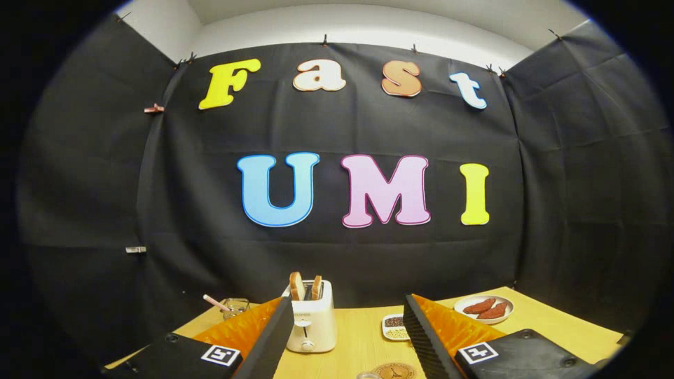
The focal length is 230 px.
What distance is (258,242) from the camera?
0.785 meters

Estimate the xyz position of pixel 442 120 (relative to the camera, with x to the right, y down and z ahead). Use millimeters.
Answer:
(494, -386, 972)

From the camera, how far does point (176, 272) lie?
0.724m

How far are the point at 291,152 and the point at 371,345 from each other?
78.6 cm

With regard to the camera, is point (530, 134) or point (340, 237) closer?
point (340, 237)

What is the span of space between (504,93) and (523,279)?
1.344m

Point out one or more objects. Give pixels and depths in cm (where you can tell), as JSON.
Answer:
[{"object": "toaster", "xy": [311, 322], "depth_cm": 41.4}, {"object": "small dish", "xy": [394, 331], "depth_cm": 48.3}, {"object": "yellow worktop", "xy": [550, 332]}, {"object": "plate", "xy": [484, 309], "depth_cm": 52.2}, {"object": "round coaster", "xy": [394, 373], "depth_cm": 30.8}]

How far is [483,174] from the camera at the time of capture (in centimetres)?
93.4

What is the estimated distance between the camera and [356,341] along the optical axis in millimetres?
461

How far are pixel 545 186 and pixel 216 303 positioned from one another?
1.501 metres

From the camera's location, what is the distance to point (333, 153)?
880 millimetres

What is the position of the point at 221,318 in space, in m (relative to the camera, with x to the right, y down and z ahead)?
(-0.394, 0.475, 0.573)

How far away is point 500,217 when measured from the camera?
0.908 m

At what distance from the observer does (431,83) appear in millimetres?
1026

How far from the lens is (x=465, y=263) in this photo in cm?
84.7

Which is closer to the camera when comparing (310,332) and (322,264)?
(310,332)

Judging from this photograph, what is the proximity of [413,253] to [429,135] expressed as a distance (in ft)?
1.931

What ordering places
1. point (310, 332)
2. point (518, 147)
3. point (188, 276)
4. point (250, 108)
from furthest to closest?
1. point (518, 147)
2. point (250, 108)
3. point (188, 276)
4. point (310, 332)
